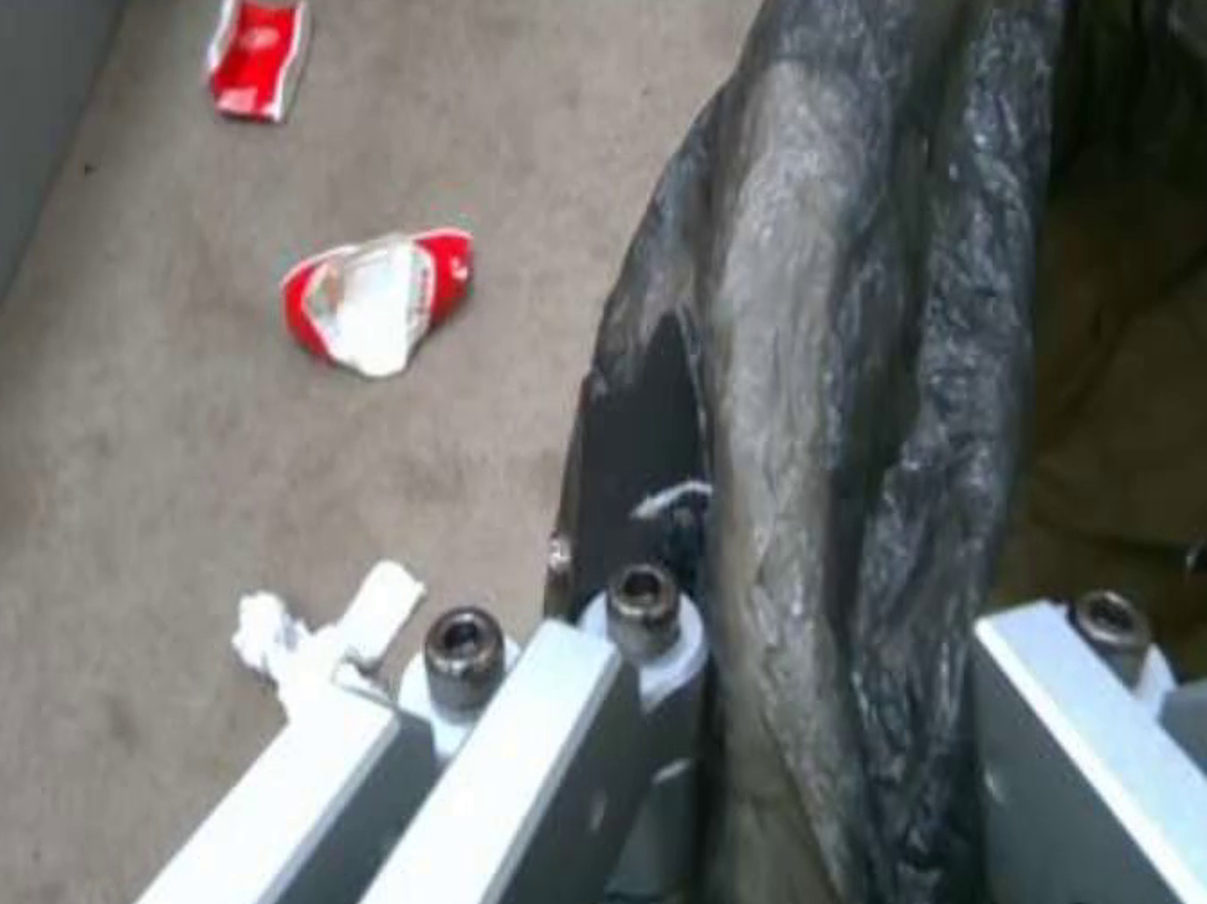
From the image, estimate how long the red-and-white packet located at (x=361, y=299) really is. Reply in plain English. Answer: Probably 5.7 inches.
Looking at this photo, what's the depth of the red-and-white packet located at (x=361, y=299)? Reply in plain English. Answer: The red-and-white packet located at (x=361, y=299) sits about 28.1 inches away.
